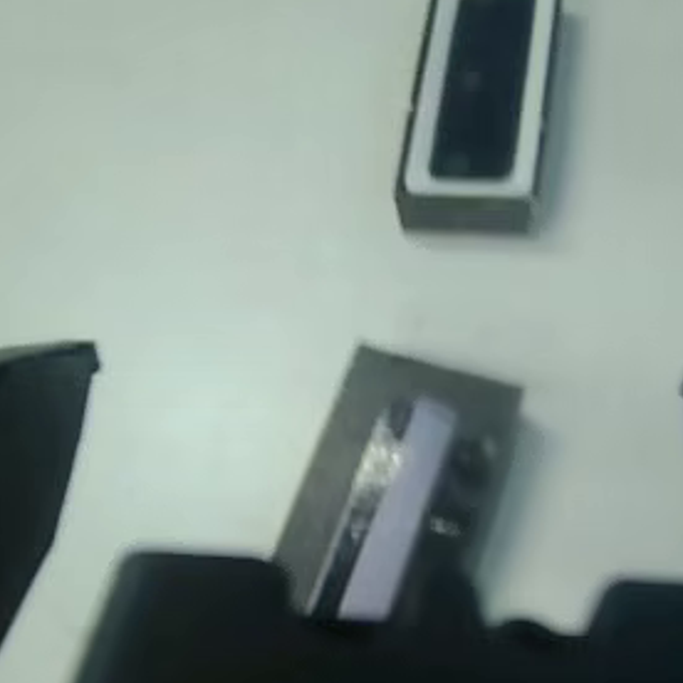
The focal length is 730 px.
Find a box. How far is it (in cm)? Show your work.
Pixel: (486, 90)
Endpoints: (413, 87), (548, 105)
Apparent size = sqrt((548 - 413)**2 + (105 - 87)**2) = 136 px
Real size ~ 4.7 cm
Depth = focal length * real size / apparent size = 730 * 4.7 / 136 = 25.2 cm
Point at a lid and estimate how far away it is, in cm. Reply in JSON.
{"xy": [399, 486], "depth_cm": 20.9}
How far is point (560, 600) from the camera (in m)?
0.212
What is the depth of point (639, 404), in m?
0.226
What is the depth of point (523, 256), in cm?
25.2
